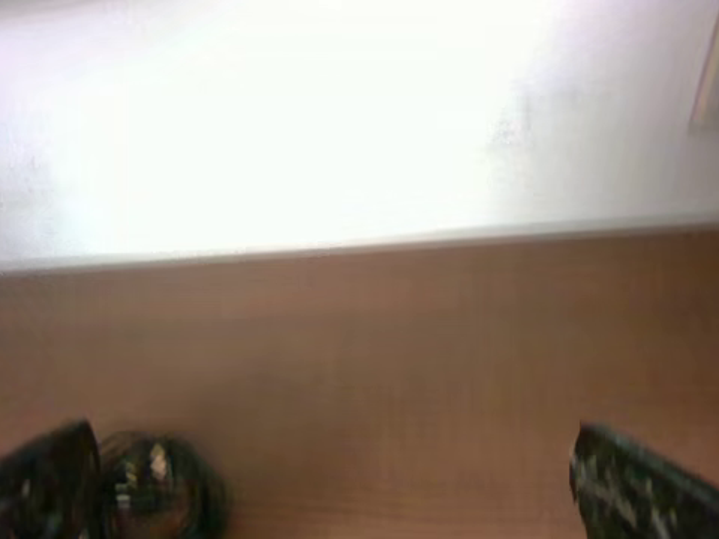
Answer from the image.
1. How far into the scene is pixel <616, 479>, counting from the camera in inches?
3.2
2. What is the depth value of pixel <667, 26> in inches?
21.1
3. In terms of distance from the camera, by what margin does pixel <544, 247> exceed pixel <587, 416> in inches?
7.4
